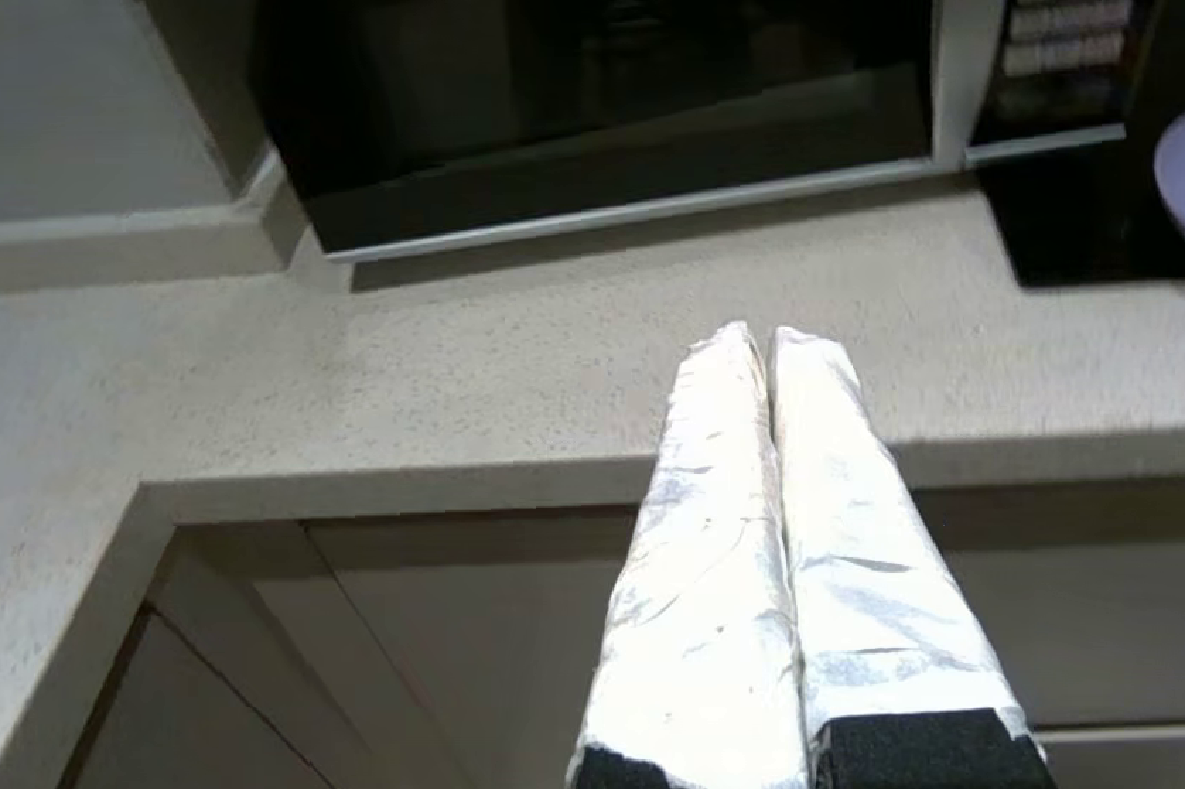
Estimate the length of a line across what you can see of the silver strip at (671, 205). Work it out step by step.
Actual size ≈ 35.3 cm
Opposite edges: (329, 259), (937, 164)
Size in the image = √((937 - 329)² + (259 - 164)²) = 615 px
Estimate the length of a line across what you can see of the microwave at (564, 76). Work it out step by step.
Actual size ≈ 47.7 cm
Opposite edges: (249, 76), (1134, 76)
Size in the image = 1134 - 249 = 885 px
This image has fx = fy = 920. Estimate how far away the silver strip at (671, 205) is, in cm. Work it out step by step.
Distance = focal length · actual size / size in the image = 920 · 35.3 / 615 = 52.8 cm
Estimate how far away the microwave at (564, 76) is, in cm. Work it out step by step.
Distance = focal length · actual size / size in the image = 920 · 47.7 / 885 = 49.6 cm
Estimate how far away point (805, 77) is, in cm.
49.7
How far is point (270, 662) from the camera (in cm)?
60.1
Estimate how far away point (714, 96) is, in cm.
50.0
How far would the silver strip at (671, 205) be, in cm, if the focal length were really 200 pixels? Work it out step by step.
Distance = focal length · actual size / size in the image = 200 · 35.3 / 615 = 11.5 cm
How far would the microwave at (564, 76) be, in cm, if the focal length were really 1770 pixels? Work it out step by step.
Distance = focal length · actual size / size in the image = 1770 · 47.7 / 885 = 95.4 cm
